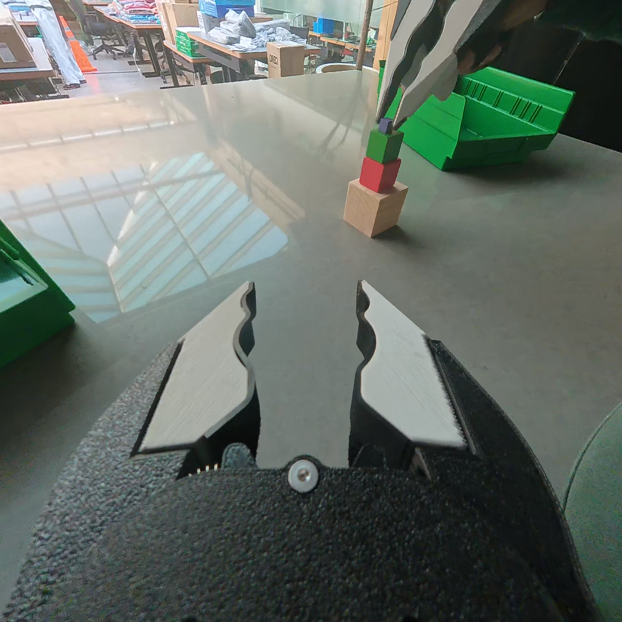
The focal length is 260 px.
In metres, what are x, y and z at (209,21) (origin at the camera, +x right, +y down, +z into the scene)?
(-0.940, -2.671, 2.408)

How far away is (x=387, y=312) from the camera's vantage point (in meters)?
0.108

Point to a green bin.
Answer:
(488, 134)

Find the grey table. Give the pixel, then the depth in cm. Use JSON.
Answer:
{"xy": [471, 303], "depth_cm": 26.6}

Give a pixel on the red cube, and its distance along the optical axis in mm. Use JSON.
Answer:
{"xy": [379, 174], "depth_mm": 283}

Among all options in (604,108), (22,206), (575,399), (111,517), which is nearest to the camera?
(111,517)

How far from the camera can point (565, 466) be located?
17.6cm

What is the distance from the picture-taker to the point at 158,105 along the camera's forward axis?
24.35 inches

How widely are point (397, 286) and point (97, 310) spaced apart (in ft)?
0.962

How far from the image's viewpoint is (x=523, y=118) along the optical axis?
1.594 feet

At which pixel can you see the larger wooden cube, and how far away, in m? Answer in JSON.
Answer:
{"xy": [375, 212], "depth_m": 0.303}

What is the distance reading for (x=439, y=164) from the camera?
0.453 metres

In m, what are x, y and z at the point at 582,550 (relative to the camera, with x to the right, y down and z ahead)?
(0.155, 0.137, 0.149)

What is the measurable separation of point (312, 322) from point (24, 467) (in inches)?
8.52

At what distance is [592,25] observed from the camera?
0.845 ft

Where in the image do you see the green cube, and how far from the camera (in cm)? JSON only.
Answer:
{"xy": [385, 146], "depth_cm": 26.3}

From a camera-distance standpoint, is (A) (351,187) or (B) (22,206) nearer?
(A) (351,187)

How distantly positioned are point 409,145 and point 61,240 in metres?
0.583

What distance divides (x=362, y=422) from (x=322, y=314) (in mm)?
178

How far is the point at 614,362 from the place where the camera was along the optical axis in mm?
228

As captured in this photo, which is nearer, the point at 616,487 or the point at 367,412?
the point at 367,412

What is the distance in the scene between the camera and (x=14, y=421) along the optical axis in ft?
0.592
